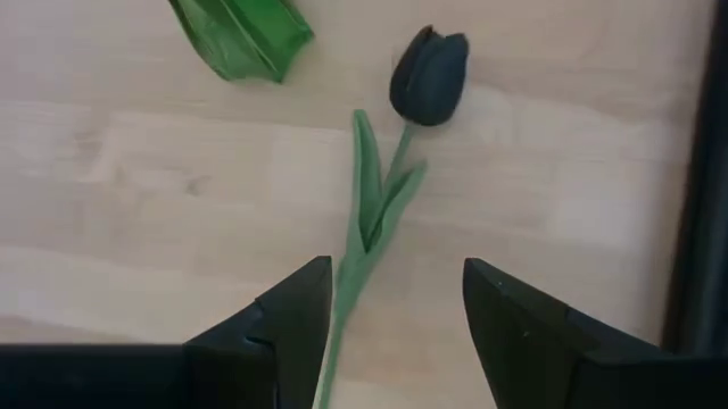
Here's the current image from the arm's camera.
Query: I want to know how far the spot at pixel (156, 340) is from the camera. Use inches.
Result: In camera coordinates, the spot at pixel (156, 340) has a depth of 8.9 inches.
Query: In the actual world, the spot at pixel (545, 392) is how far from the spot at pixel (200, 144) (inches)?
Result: Between the spot at pixel (545, 392) and the spot at pixel (200, 144), the distance is 8.4 inches.
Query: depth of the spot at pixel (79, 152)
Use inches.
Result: The photo places the spot at pixel (79, 152) at a depth of 9.0 inches.
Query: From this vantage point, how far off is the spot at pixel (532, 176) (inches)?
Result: The spot at pixel (532, 176) lies at roughly 7.6 inches from the camera.
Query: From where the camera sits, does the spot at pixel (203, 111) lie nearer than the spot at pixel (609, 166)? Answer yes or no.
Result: no
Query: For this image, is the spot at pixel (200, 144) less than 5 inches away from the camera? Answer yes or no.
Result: no
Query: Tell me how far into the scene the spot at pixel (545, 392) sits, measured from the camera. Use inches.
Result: The spot at pixel (545, 392) appears at a camera distance of 2.6 inches.
